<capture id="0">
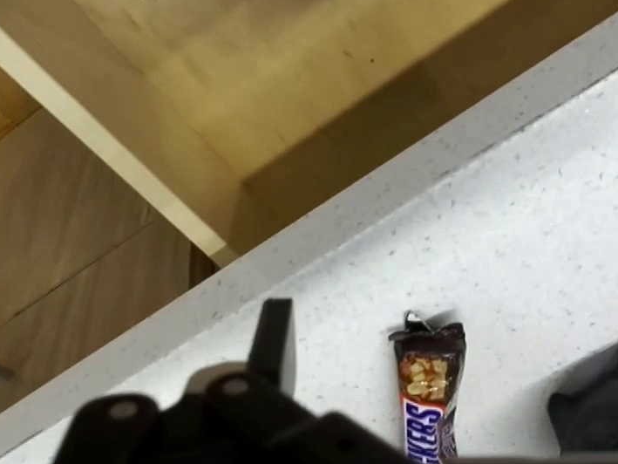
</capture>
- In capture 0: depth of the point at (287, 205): 43cm
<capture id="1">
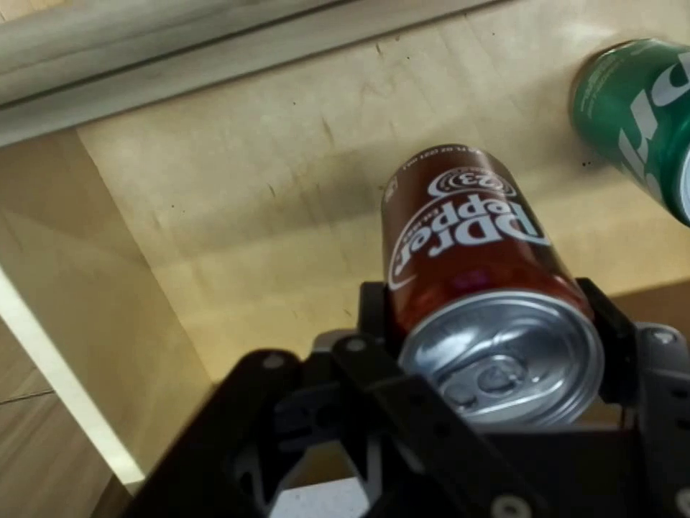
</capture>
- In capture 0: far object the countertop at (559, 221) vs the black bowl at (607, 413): the black bowl
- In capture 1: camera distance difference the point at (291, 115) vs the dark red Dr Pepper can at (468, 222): 11cm
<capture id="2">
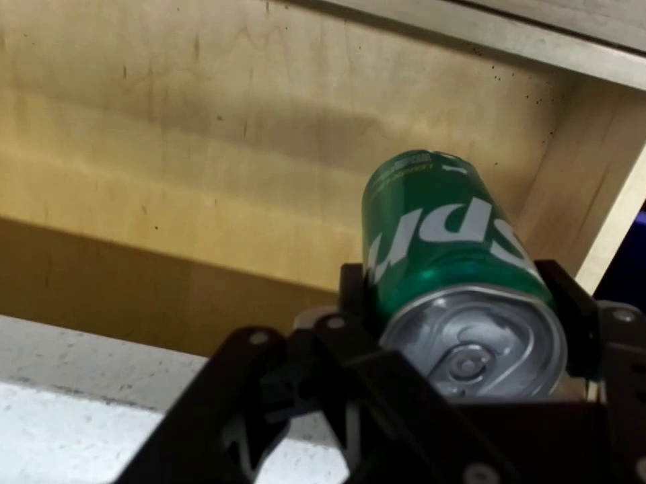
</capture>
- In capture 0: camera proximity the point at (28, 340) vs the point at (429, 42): the point at (429, 42)
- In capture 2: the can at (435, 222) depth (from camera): 15cm
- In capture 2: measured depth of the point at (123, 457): 21cm
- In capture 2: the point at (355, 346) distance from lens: 11cm
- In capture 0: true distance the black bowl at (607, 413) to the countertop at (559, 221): 13cm
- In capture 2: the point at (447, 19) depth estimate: 18cm
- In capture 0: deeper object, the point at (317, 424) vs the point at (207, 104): the point at (207, 104)
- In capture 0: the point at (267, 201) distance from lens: 43cm
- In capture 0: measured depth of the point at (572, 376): 34cm
